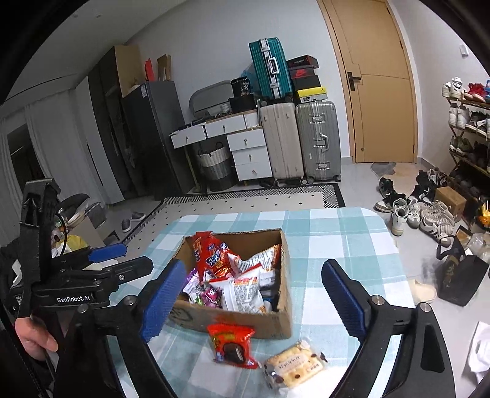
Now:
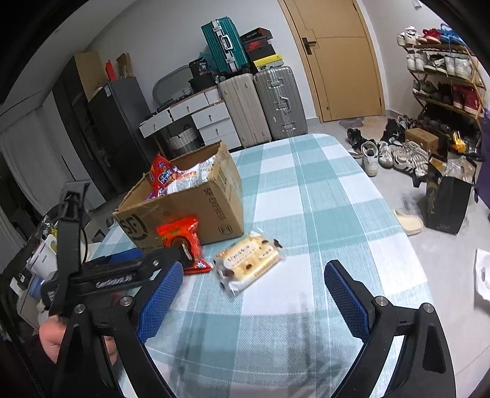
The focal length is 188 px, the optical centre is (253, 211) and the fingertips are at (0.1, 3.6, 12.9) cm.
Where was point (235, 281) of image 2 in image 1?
[284, 387]
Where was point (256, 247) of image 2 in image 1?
[305, 360]
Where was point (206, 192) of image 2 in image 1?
[273, 318]
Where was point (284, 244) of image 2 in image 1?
[327, 355]
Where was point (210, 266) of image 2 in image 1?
[259, 366]
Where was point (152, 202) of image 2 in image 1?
[209, 310]
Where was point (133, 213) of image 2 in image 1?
[182, 308]
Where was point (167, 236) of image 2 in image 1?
[220, 338]
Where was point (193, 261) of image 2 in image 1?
[244, 362]
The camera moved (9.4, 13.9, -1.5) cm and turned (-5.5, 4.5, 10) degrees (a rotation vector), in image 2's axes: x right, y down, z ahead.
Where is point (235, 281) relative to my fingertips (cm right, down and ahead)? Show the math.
In image 1: (284, 387)
Lens distortion: too large to triangulate
Depth by eye ≈ 22.1 cm
Right of the camera ≈ -2.2 cm
Down from the camera ≈ 8.7 cm
From the fingertips = (right, down, depth) − fingertips = (-2.2, 8.7, 22.1) − (0.1, 3.6, 12.9) = (-2.3, 5.1, 9.2) cm
Between the fingers? no
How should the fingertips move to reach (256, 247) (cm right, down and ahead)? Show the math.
In image 1: (305, 360)
Lens distortion: too large to triangulate
Depth by eye ≈ 25.2 cm
Right of the camera = (x − centre x) × depth ÷ focal length = (256 − 253) × 25.2 ÷ 188 = 0.4 cm
Down from the camera = (y − centre y) × depth ÷ focal length = (247 − 211) × 25.2 ÷ 188 = 4.8 cm
From the fingertips = (right, down, depth) − fingertips = (0.4, 4.8, 25.2) − (0.1, 3.6, 12.9) = (0.3, 1.2, 12.3) cm
Between the fingers? no
